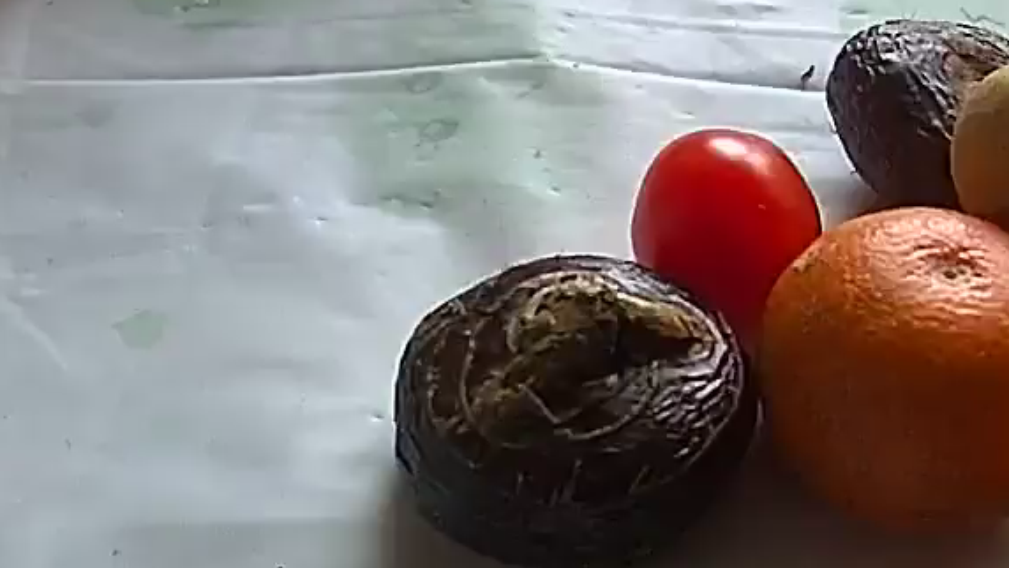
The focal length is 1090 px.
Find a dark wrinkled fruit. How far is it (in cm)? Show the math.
Position in the image: (579, 408)
Endpoints: (396, 412), (755, 412)
Size in pixels = 755 - 396 = 359 px
Physical size ≈ 4.0 cm
Distance = focal length × physical size / size in pixels = 1090 × 4.0 / 359 = 12.1 cm
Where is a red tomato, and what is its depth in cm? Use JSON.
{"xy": [725, 209], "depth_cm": 13.3}
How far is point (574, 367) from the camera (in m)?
0.117
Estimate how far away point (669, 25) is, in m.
0.194
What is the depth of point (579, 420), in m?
0.115
